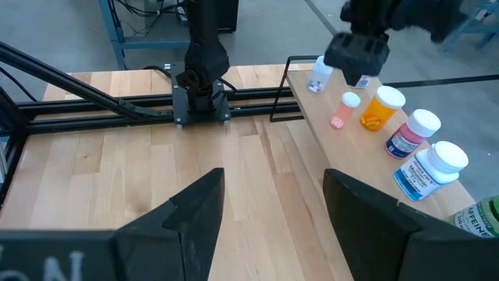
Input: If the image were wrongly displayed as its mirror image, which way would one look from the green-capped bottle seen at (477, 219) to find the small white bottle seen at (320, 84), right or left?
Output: Right
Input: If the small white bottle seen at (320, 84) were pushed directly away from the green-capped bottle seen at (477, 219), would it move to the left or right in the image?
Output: Left
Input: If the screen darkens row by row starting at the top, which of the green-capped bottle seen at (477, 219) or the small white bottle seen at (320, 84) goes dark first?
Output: The small white bottle
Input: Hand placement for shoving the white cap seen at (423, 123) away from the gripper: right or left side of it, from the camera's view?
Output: Left
